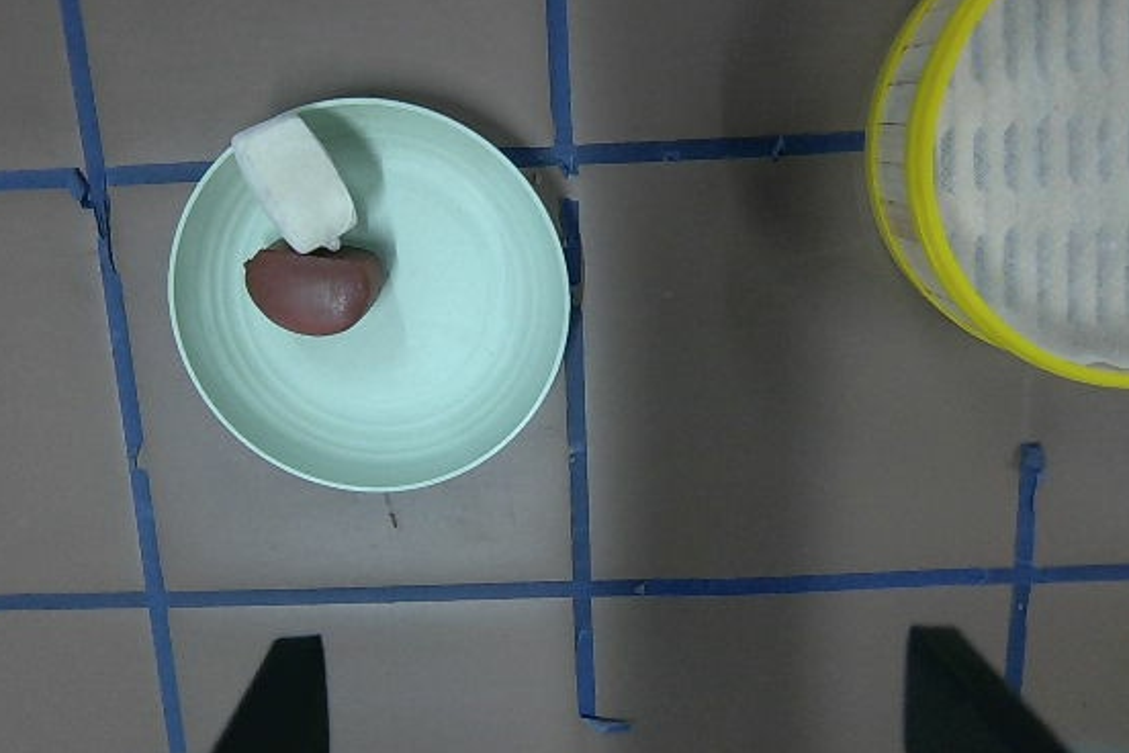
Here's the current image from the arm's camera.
range the brown bun at <315, 289> to the white bun at <293, 185> (inches) = 2
viewer distance to the brown bun at <315, 289> (inches) = 18
depth of the white bun at <293, 185> (inches) = 17
